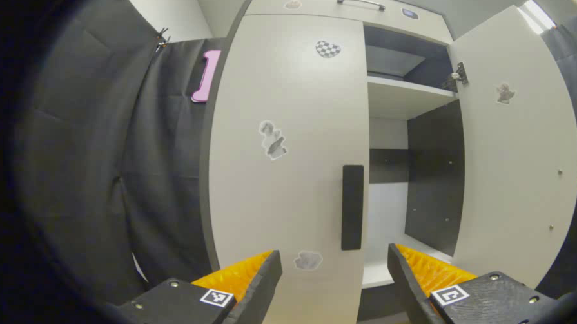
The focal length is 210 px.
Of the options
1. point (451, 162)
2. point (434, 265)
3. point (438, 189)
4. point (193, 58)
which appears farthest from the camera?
point (193, 58)

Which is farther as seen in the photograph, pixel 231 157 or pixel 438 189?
pixel 438 189

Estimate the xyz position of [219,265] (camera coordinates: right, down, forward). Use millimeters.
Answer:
(-131, 203, 307)

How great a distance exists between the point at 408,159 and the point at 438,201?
0.208 metres

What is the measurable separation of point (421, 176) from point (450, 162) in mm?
139

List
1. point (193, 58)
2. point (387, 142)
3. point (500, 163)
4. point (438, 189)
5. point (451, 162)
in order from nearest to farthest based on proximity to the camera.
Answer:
point (500, 163), point (451, 162), point (438, 189), point (387, 142), point (193, 58)

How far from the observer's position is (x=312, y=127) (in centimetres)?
30.3

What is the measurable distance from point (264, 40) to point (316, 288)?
0.506 m

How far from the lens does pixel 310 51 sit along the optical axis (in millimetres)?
307

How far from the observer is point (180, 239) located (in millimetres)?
750

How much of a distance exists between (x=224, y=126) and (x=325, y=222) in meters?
0.228

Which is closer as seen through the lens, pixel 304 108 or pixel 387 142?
pixel 304 108

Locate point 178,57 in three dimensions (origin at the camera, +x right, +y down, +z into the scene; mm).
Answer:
(-604, -575, 819)

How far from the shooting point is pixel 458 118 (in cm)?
33.7

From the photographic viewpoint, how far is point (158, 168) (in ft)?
2.438

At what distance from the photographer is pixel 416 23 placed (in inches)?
12.38

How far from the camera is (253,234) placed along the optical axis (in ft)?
0.997

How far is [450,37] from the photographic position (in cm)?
30.8

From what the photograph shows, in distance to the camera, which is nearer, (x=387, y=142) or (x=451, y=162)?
(x=451, y=162)

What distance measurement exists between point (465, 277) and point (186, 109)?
95.7cm

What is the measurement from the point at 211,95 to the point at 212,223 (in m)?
0.231

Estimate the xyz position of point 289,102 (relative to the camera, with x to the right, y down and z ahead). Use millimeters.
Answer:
(0, -104, 305)

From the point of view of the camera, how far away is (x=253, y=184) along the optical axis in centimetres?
30.4
